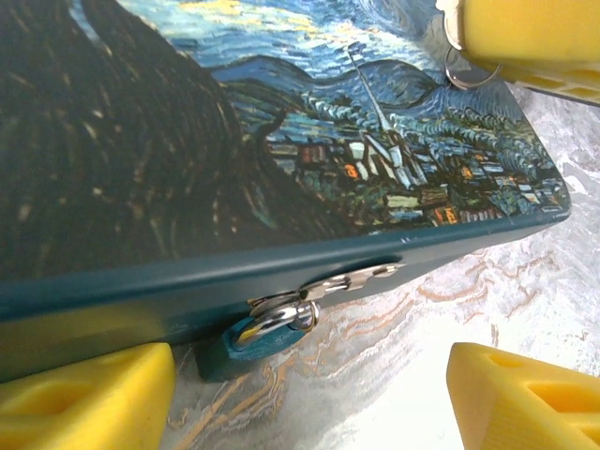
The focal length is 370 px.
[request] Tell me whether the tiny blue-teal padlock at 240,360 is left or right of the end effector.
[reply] left
